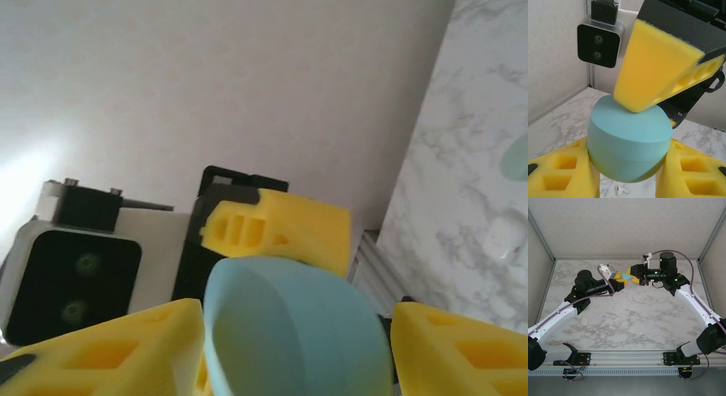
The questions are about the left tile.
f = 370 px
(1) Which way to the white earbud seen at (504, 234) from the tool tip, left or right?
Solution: right
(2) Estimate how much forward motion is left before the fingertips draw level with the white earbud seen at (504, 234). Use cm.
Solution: 31.0
